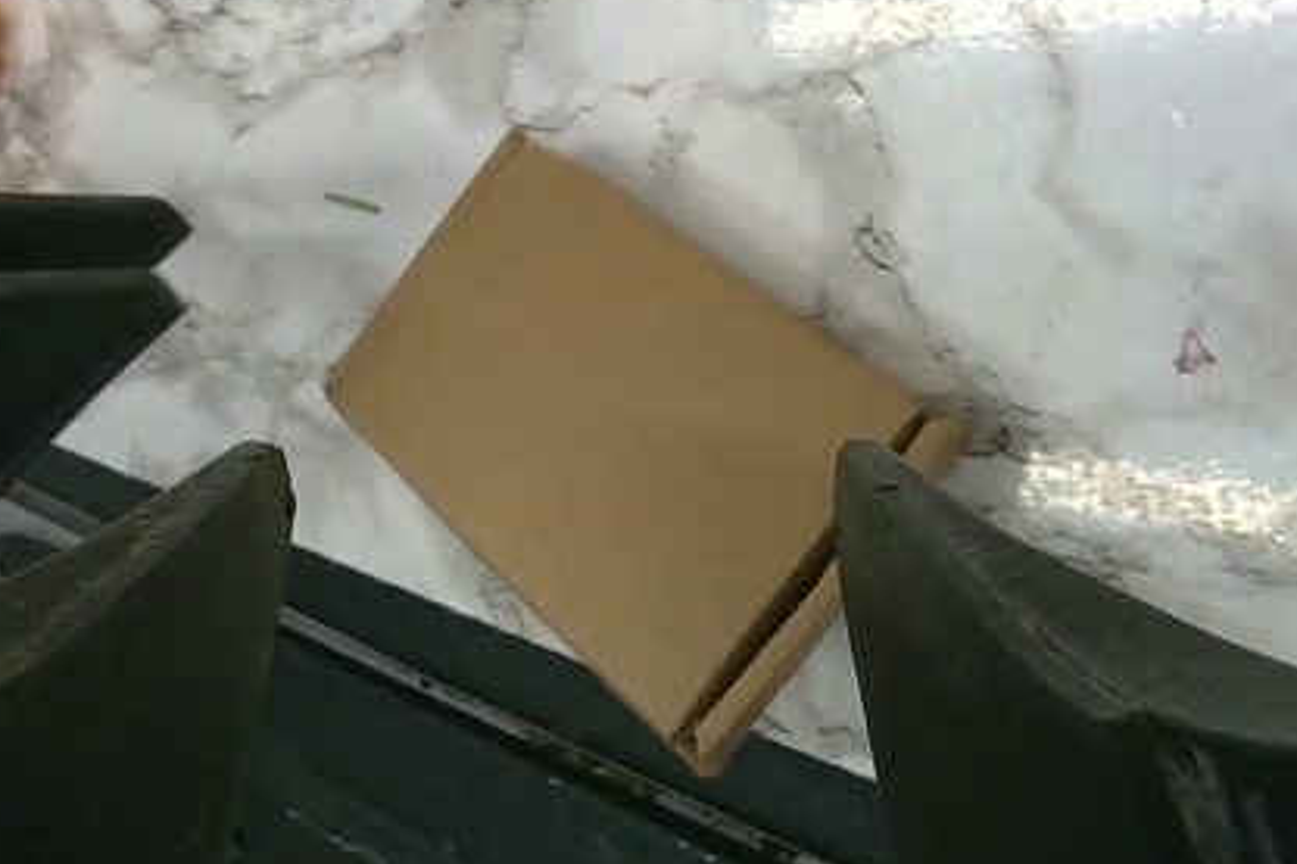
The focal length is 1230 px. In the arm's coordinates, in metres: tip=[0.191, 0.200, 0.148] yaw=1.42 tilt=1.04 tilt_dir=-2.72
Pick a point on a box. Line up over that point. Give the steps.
Box: pixel (587, 394)
Going straight down, the gripper lands at: (1027, 370)
Gap right in the image ≈ -0.089 m
Gap up in the image ≈ -0.008 m
Image right, in the arm's axes = (cos(yaw), sin(yaw)) = (cos(1.42), sin(1.42)) = (0.150, 0.989)
Image up, in the arm's axes = (-sin(yaw), cos(yaw)) = (-0.989, 0.150)
Move = gap right * image right + gap up * image up = -0.089 * (0.150, 0.989) + (-0.008) * (-0.989, 0.150) = (-0.005, -0.089) m
Goal = tip + move = (0.191, 0.200) + (-0.005, -0.089) = (0.186, 0.111) m
Distance to move = sqrt((-0.005)^2 + (-0.089)^2) = 0.089 m
Already lined up (within 0.02 m)? 0.089 >= 0.02, so no
